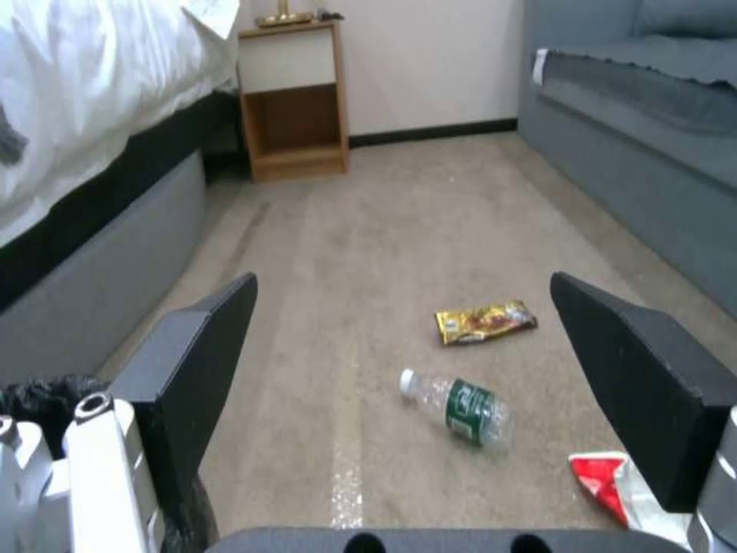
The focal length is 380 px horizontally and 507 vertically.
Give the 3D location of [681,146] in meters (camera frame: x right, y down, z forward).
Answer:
(0.627, -0.203, 0.753)

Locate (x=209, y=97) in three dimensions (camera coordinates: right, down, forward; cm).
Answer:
(-56.3, -47.7, 130.8)

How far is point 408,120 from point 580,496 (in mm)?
1530

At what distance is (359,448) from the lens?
56.2cm

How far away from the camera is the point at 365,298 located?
86.5cm

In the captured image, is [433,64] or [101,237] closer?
[101,237]

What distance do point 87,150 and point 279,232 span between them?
549mm

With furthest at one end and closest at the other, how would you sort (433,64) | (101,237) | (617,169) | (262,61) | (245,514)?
(433,64) > (262,61) > (617,169) > (101,237) > (245,514)

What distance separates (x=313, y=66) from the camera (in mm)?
1402

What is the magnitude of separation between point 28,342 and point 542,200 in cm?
127.4

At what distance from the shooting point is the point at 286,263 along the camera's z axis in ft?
3.345

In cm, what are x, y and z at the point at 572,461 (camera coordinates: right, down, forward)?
(27.3, 18.4, 50.7)

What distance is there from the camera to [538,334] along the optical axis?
717 mm

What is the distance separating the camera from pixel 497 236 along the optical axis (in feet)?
3.374

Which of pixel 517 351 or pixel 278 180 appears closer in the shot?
pixel 517 351

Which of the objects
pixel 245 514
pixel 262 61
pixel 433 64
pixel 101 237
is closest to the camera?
pixel 245 514

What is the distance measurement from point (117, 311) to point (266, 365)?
354 millimetres

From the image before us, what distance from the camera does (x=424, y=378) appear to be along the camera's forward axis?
0.635 m

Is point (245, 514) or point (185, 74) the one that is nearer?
point (245, 514)

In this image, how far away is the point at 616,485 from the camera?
1.465 ft

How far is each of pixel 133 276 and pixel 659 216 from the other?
118.6 cm

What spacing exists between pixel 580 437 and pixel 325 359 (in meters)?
0.431

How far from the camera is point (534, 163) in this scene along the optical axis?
1.441m
